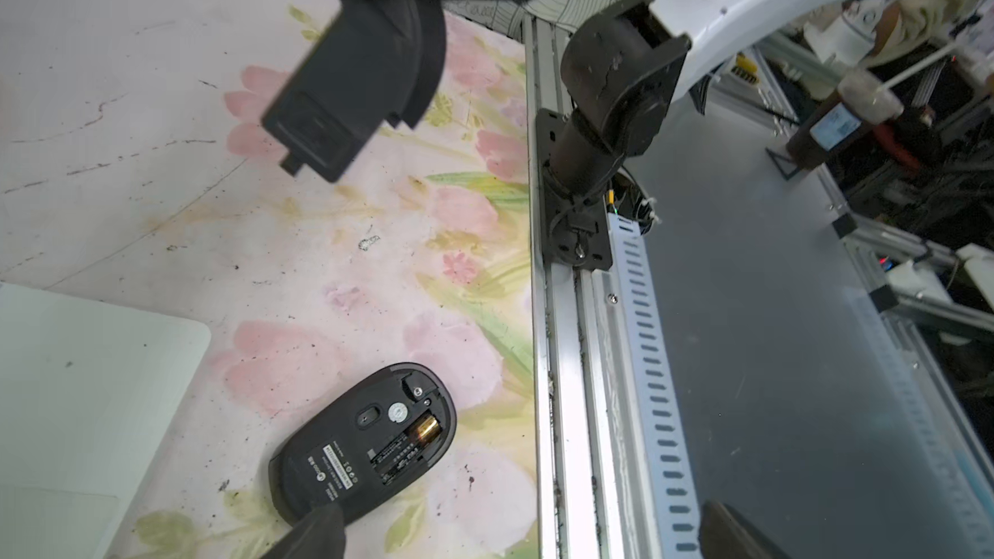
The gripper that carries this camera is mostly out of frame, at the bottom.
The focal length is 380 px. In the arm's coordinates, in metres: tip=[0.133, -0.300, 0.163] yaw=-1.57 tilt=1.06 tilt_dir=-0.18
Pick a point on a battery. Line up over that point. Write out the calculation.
Battery: at (422, 433)
Spot straight below the gripper: (438, 551)
Offset right in the image ≈ -0.019 m
Offset up in the image ≈ 0.054 m
Image right, in the arm's axes = (cos(yaw), sin(yaw)) = (cos(-1.57), sin(-1.57)) = (0.001, -1.000)
Image up, in the arm's axes = (-sin(yaw), cos(yaw)) = (1.000, 0.001)
Move = offset right · image right + offset up · image up = -0.019 · (0.001, -1.000) + 0.054 · (1.000, 0.001) = (0.054, 0.019) m
New position = tip + move = (0.133, -0.300) + (0.054, 0.019) = (0.187, -0.281) m
Distance to move = √(0.054² + 0.019²) = 0.057 m
Lined up before moving (within 0.02 m)? 0.057 ≥ 0.02, so no
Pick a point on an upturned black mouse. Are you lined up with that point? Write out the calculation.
Upturned black mouse: at (368, 447)
Spot straight below the gripper: (438, 551)
Offset right in the image ≈ -0.046 m
Offset up in the image ≈ 0.043 m
Image right, in the arm's axes = (cos(yaw), sin(yaw)) = (cos(-1.57), sin(-1.57)) = (0.001, -1.000)
Image up, in the arm's axes = (-sin(yaw), cos(yaw)) = (1.000, 0.001)
Move = offset right · image right + offset up · image up = -0.046 · (0.001, -1.000) + 0.043 · (1.000, 0.001) = (0.043, 0.046) m
New position = tip + move = (0.133, -0.300) + (0.043, 0.046) = (0.176, -0.254) m
Distance to move = √(0.043² + 0.046²) = 0.063 m
Lined up (within 0.02 m)? 0.063 ≥ 0.02, so no
